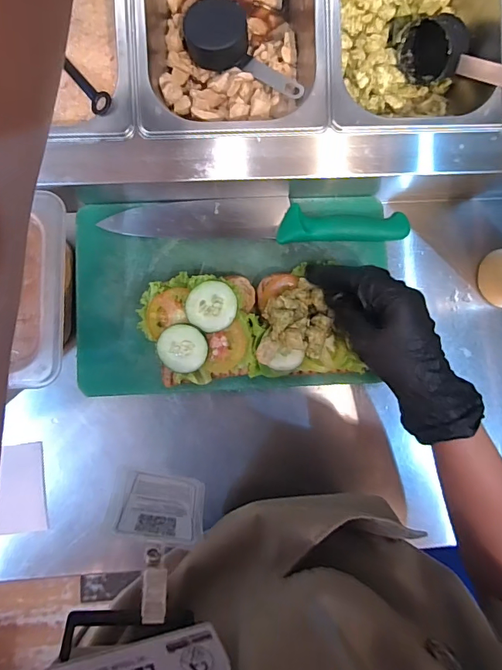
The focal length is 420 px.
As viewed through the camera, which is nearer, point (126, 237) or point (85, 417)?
point (126, 237)

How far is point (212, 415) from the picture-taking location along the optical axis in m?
0.48

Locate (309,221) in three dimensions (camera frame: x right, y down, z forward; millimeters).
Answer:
(59, -117, 408)

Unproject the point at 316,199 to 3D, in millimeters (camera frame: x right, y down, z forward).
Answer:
(71, -151, 439)

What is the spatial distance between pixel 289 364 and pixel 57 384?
0.25 meters

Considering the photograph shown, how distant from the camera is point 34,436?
1.525 feet

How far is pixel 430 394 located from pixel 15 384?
0.34 m

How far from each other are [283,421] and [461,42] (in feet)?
1.39

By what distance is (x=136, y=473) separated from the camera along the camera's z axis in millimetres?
347

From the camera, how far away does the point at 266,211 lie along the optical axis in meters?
0.43

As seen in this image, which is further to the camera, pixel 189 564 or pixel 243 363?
pixel 243 363

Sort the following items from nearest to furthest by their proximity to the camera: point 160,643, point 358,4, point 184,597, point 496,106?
point 160,643, point 184,597, point 496,106, point 358,4

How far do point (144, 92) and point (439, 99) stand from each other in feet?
1.01

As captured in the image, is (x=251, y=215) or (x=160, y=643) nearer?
(x=160, y=643)

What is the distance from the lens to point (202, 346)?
40.3 centimetres

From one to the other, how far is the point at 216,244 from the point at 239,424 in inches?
7.93

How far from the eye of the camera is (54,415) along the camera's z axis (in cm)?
46.5

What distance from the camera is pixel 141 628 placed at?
223 mm

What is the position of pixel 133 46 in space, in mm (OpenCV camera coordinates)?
(-103, -253, 330)

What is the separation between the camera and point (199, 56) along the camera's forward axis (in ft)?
1.25

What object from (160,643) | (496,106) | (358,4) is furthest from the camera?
(358,4)

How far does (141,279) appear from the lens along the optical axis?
43.1cm

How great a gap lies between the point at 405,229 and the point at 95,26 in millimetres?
361
